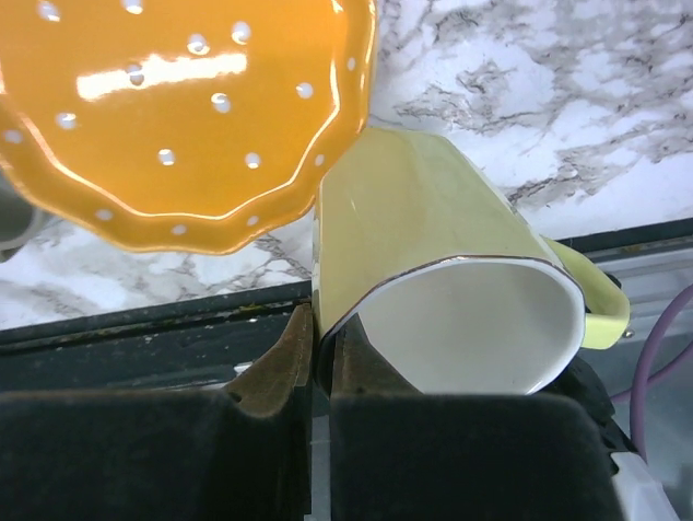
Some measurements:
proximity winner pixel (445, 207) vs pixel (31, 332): pixel (445, 207)
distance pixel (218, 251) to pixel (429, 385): 5.1 in
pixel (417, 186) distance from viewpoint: 5.3 in
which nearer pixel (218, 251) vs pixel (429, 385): pixel (429, 385)
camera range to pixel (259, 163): 8.8 in
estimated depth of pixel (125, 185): 8.9 in
